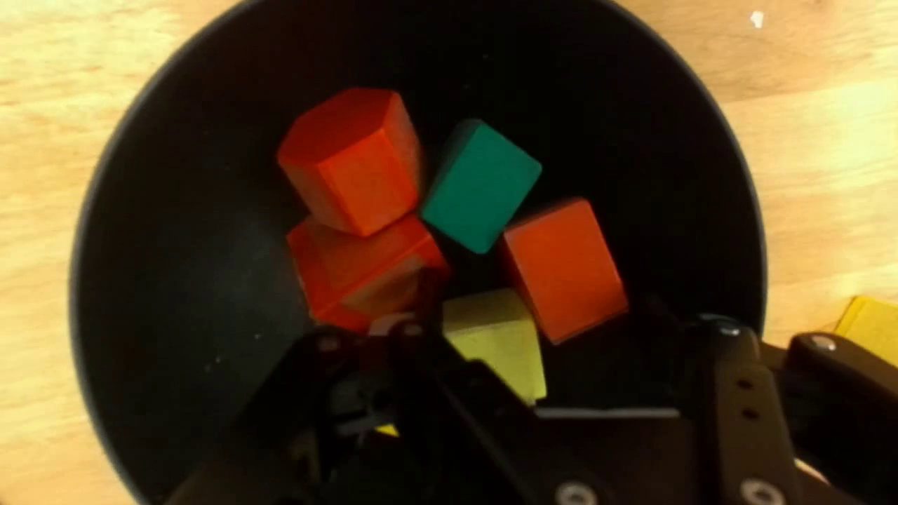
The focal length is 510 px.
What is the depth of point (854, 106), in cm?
20.4
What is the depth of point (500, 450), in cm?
7.7
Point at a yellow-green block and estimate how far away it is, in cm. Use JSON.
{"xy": [487, 320], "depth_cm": 15.6}
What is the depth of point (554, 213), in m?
0.153
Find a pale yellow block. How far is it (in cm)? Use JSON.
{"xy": [868, 325], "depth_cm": 20.8}
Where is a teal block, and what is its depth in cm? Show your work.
Pixel: (487, 174)
Edge pixels: (443, 233), (506, 139)
Size in pixels = √((506 - 443)² + (233 - 139)²) = 113 px
Actual size ≈ 3.3 cm
Depth = focal length · actual size / size in pixels = 510 · 3.3 / 113 = 14.9 cm
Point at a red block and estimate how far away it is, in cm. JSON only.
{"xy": [351, 146], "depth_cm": 13.7}
